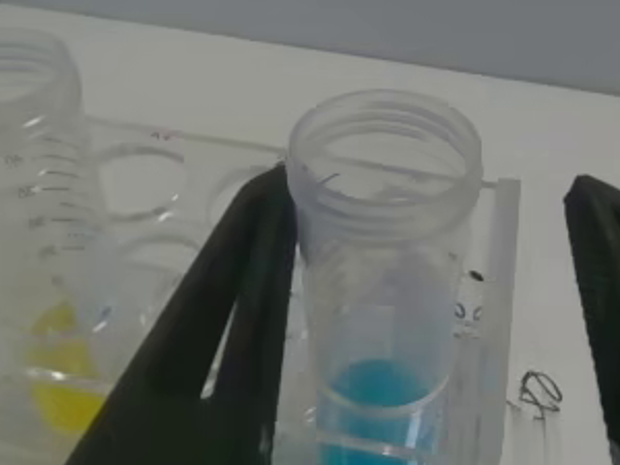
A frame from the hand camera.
Which sits closer to the camera, the spot at pixel 513,418 or the spot at pixel 114,122, in this frame?
Answer: The spot at pixel 513,418
Tell which is farther away: the spot at pixel 466,19 or the spot at pixel 513,242.
Answer: The spot at pixel 466,19
Which is nearer to the camera, would you say: the spot at pixel 300,5 or the spot at pixel 528,284?
Answer: The spot at pixel 528,284
